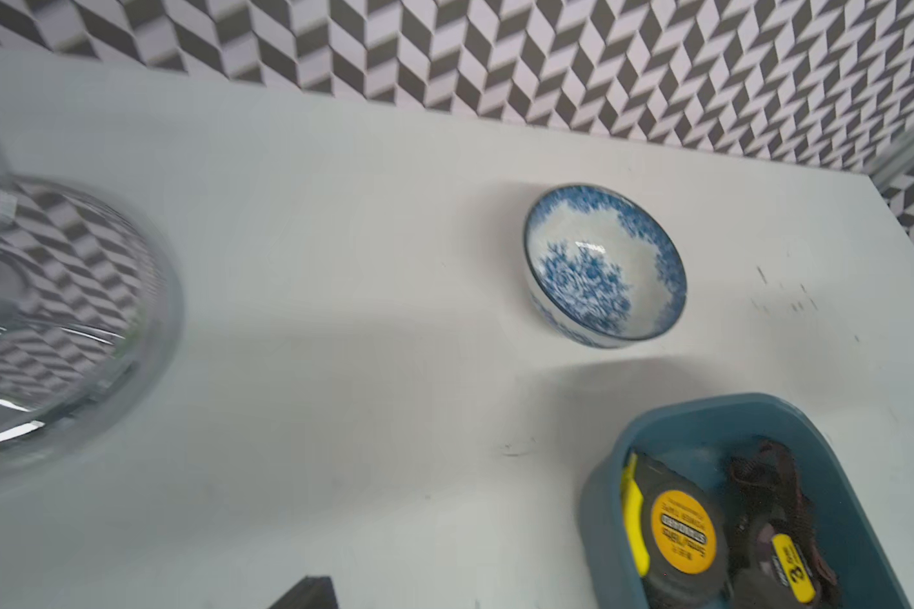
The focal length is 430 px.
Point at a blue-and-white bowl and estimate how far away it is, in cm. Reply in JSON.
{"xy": [604, 264], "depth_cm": 35.5}
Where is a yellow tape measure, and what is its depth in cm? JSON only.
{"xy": [682, 537], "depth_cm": 25.3}
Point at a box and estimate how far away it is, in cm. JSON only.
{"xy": [609, 529], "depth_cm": 22.6}
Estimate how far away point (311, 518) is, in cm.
22.6
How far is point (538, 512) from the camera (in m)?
0.263
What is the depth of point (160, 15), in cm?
29.7
